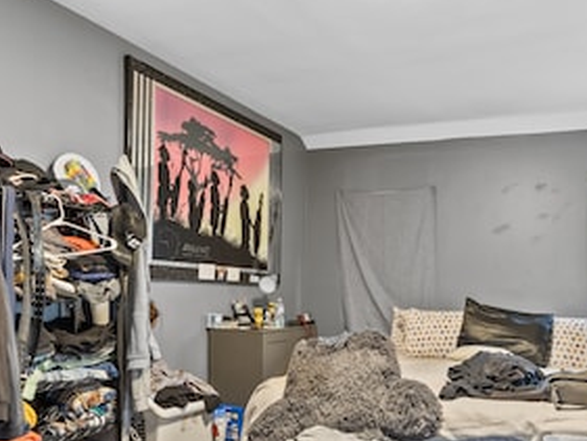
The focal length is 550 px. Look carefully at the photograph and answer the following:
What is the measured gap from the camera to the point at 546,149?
4.03 metres

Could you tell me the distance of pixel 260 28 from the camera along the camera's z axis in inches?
118

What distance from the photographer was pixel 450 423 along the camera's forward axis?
2.11m

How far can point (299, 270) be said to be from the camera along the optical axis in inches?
191

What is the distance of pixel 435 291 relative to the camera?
4303mm

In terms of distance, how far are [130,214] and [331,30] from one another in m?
1.35

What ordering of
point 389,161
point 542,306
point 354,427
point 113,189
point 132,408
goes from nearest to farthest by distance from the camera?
1. point 354,427
2. point 132,408
3. point 113,189
4. point 542,306
5. point 389,161

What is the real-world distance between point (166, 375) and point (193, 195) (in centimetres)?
113

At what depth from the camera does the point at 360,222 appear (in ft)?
15.3

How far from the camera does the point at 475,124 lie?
4265mm

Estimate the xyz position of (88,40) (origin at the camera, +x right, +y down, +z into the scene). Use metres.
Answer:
(-0.97, -0.87, 3.08)

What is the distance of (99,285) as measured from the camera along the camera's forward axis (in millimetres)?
2434

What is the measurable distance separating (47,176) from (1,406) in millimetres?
1333

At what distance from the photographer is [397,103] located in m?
4.02

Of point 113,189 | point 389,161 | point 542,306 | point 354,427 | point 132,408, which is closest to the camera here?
point 354,427

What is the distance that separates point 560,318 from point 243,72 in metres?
2.64

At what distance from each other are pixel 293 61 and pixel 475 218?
189 centimetres

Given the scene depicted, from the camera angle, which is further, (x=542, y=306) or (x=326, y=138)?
(x=326, y=138)

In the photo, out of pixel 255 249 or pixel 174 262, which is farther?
pixel 255 249

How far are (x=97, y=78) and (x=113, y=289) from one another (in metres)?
1.19

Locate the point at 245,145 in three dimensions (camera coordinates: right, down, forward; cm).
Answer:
(-30, -51, 416)

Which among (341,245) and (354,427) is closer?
(354,427)

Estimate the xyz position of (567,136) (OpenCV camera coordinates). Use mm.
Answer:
(2077, -626, 3968)
